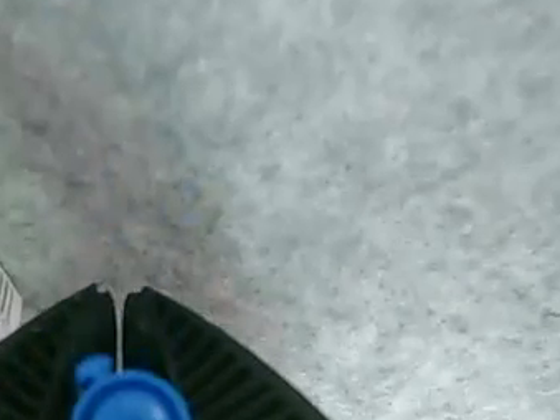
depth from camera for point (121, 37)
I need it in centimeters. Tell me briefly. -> The depth is 11.1 cm.
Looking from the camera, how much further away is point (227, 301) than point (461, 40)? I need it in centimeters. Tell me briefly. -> Approximately 4.1 cm.
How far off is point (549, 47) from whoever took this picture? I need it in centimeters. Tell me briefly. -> It's about 12.1 cm away.
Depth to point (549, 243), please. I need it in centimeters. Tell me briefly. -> Close to 15.4 cm.
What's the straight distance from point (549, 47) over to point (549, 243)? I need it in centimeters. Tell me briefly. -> About 4.7 cm, straight-line.
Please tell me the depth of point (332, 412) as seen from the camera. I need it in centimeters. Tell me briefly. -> Looks like 19.4 cm.
